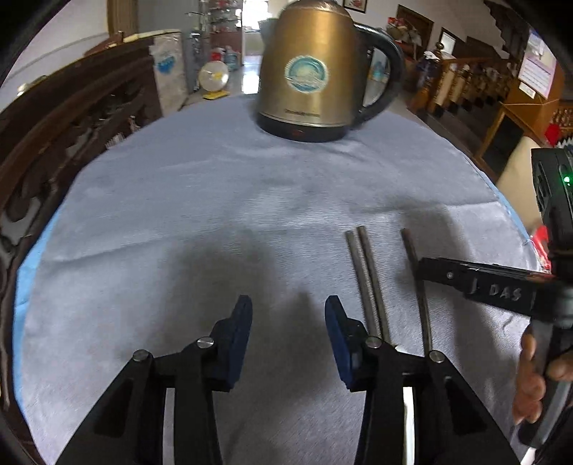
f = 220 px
What distance is the single chopstick near (417, 283) from the camera at? Use m. 0.172
What distance is the brass electric kettle near (314, 67) from the camera at? Use m. 0.199
What distance is the cloth near (214, 200) from the camera at? Use m. 0.206
